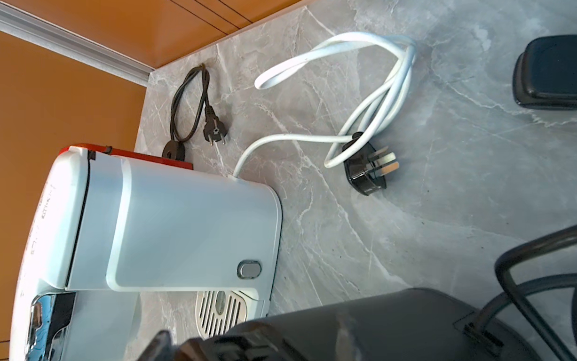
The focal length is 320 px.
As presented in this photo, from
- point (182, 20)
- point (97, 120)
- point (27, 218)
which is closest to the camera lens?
point (182, 20)

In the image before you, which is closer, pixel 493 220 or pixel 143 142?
pixel 493 220

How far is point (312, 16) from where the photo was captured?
419 mm

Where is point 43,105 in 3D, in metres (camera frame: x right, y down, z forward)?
(-0.562, -0.159, 0.662)

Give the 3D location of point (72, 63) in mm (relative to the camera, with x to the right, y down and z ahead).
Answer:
(-519, -262, 699)

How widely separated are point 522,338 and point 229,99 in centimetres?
44.4

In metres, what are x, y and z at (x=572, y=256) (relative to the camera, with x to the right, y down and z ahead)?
(0.180, 0.045, 0.225)

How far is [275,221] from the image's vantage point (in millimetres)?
388

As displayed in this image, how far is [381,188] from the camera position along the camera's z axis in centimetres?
30.3

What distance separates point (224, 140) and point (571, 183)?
0.400 m

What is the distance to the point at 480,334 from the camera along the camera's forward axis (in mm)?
209

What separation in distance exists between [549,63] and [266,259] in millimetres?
296

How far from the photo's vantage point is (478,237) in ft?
0.854

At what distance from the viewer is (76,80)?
708 mm

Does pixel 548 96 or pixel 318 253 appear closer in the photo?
pixel 548 96

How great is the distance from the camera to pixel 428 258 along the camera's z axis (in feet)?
0.920

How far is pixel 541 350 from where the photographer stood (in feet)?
0.742

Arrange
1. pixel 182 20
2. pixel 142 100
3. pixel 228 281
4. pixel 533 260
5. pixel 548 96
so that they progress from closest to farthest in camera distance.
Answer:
pixel 548 96
pixel 533 260
pixel 228 281
pixel 182 20
pixel 142 100

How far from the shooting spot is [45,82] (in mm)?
663

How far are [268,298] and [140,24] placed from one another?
0.541m

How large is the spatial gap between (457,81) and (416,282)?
0.165 metres

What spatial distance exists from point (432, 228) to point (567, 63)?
136 mm

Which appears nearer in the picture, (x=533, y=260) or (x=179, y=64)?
(x=533, y=260)
